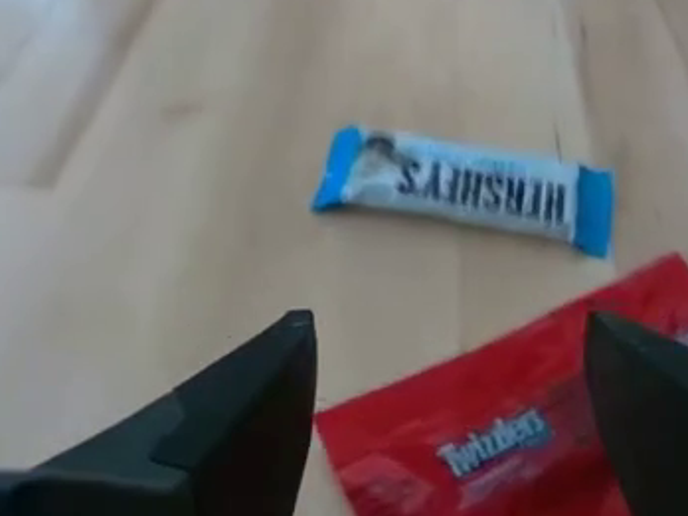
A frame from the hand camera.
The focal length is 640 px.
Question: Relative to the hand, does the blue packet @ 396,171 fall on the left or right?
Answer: Should be left.

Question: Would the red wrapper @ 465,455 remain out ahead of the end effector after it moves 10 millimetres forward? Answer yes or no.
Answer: yes

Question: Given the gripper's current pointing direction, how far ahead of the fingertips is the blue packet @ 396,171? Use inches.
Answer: Close to 3.8 inches.

